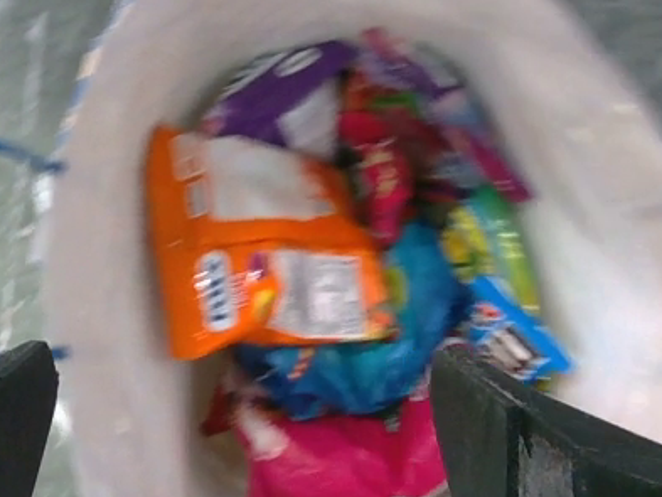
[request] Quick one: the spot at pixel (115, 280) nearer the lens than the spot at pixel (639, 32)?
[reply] yes
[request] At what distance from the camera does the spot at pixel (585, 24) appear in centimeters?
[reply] about 53.8 centimeters
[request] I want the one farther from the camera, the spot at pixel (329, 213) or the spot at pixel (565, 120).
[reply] the spot at pixel (329, 213)
